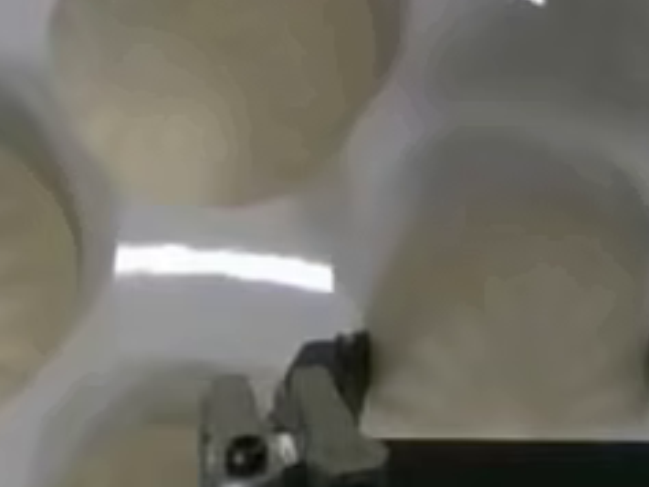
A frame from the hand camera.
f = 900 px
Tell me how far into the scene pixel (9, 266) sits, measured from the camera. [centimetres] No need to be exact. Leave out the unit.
23

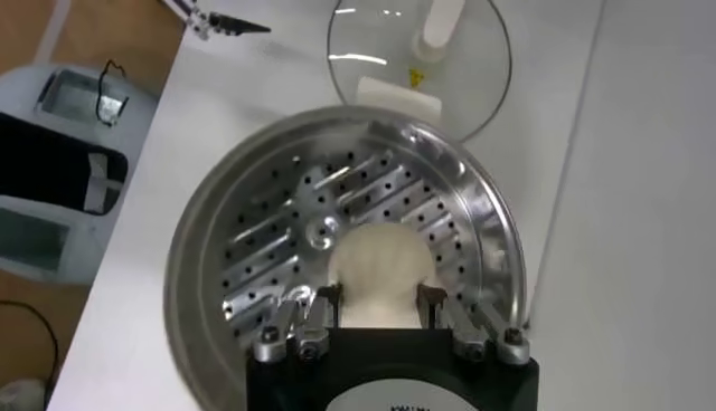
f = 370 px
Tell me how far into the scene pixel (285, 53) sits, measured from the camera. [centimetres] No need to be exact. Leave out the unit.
52

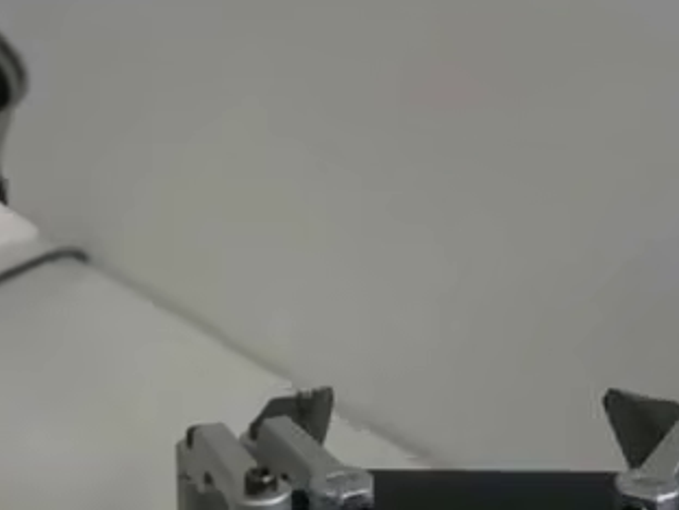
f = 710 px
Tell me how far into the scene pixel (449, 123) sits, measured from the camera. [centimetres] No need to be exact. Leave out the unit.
48

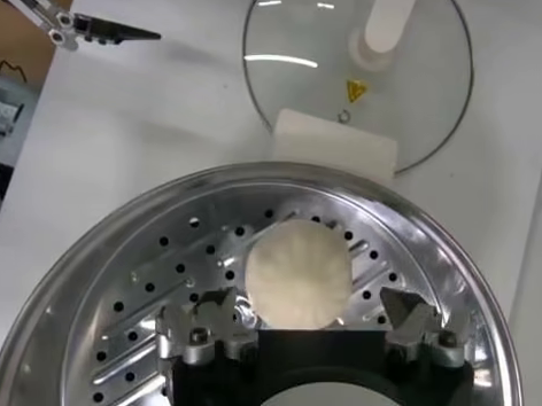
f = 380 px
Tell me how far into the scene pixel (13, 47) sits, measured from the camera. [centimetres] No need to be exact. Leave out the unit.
118

